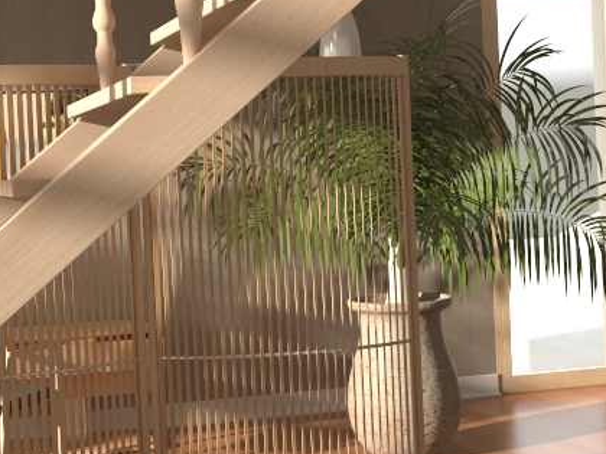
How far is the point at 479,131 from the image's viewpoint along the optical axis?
564 centimetres

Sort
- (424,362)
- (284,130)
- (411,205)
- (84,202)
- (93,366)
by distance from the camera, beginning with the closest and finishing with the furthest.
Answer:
(84,202)
(93,366)
(411,205)
(424,362)
(284,130)

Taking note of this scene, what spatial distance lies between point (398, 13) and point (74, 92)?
4.13m

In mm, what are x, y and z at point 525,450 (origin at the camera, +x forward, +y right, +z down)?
(5976, 1019, 1025)

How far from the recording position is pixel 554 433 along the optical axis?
20.7 ft

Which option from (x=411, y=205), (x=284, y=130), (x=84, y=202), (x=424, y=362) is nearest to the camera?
(x=84, y=202)

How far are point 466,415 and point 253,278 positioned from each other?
4.39 feet

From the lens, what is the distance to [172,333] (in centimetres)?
680

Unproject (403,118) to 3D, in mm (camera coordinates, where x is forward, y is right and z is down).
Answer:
(3532, 274, -298)

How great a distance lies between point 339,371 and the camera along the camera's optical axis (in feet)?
23.3

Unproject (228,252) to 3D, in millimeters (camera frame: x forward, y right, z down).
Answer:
(3355, -196, 68)

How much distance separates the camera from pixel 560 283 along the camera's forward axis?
7.50 m

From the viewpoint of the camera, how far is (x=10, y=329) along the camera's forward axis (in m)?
3.17

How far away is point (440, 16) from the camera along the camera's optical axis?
7.21 meters

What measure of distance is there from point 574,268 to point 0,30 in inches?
139

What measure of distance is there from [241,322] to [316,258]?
367cm

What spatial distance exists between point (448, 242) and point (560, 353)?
2.11m

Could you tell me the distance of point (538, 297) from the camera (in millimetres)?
7462

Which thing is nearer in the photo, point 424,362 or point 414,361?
point 414,361

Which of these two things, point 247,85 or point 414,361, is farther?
point 414,361

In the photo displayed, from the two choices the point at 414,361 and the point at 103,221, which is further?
the point at 414,361

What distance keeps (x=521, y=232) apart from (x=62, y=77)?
317 cm

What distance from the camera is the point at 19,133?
10.4ft
